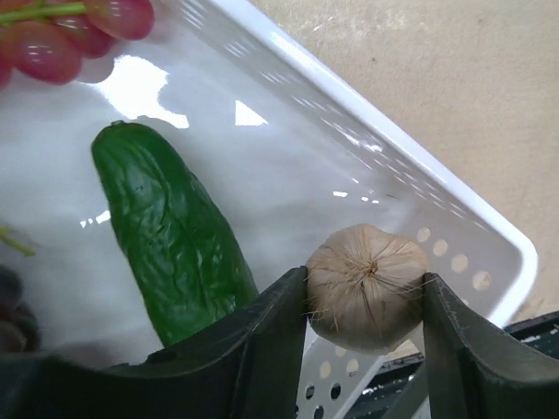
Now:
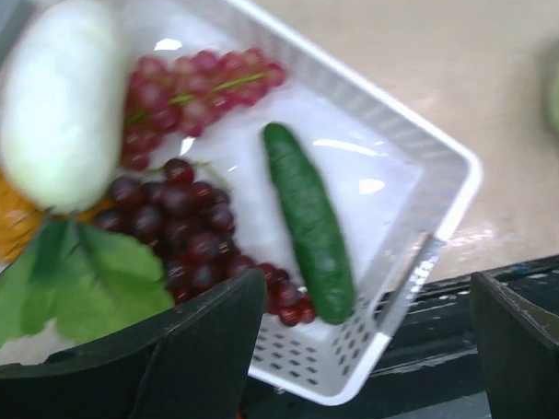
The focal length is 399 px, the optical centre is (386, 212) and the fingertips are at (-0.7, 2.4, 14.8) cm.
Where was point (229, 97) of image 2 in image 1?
out of view
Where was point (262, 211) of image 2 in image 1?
[110, 284]
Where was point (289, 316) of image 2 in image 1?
out of view
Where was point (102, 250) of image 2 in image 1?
out of view
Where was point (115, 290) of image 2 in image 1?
out of view
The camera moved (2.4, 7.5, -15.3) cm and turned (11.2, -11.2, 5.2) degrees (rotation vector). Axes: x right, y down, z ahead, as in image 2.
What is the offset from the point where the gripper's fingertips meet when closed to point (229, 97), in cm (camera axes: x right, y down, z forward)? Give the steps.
Match in image 1: out of view, so can't triangulate
Depth by eye ~ 29.1 cm
Right of the camera = (x - centre x) * depth / focal length = (229 - 386) * 29.1 / 399 = -11.5 cm
Down from the camera = (y - centre y) * depth / focal length = (97 - 212) * 29.1 / 399 = -8.4 cm
From the fingertips = (right, down, depth) - fingertips = (-11.5, -8.4, 29.1) - (-0.7, 2.4, 14.8) = (-10.8, -10.8, 14.3) cm
Would closing now pinch that exact spot? no
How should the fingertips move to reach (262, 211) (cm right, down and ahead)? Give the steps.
Match in image 1: (110, 284)
Lens distortion: small
With the camera's turn undone = (110, 284) rotated by (-11.2, 11.2, -5.2) degrees = (211, 377)
Shift in y = 377 - 211 = 166 px
Pixels from centre = 377 - 212 = 165 px
Depth = (focal length * move down - pixels from centre * move ahead) / shift = (399 * 7.5 - 165 * (-15.3)) / 166 = (2992.5 - (-2524.5)) / 166 = 5517 / 166 = 33.2 cm
Right of the camera = (x - centre x) * depth / focal length = (262 - 386) * 33.2 / 399 = -10.3 cm
Down from the camera = (y - centre y) * depth / focal length = (211 - 212) * 33.2 / 399 = -0.1 cm
From the fingertips = (right, down, depth) - fingertips = (-10.3, -0.1, 33.2) - (-0.7, 2.4, 14.8) = (-9.6, -2.5, 18.4) cm
Would closing now pinch that exact spot? no
